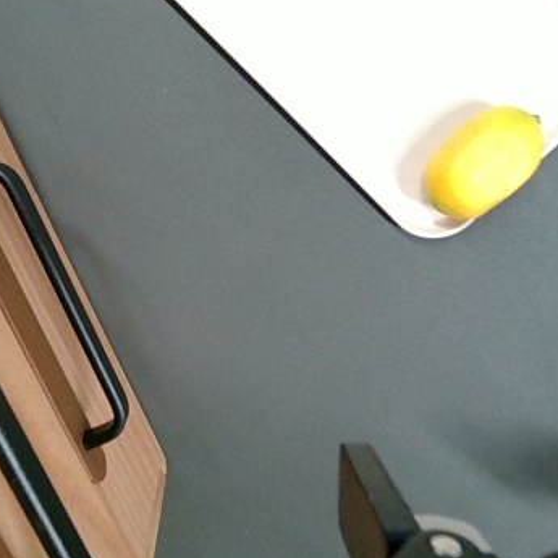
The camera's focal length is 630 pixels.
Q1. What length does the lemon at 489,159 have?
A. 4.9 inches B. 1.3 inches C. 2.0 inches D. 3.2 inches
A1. D. 3.2 inches

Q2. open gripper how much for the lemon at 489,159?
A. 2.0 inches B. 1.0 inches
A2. A. 2.0 inches

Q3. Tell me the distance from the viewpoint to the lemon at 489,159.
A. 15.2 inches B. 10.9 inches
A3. A. 15.2 inches

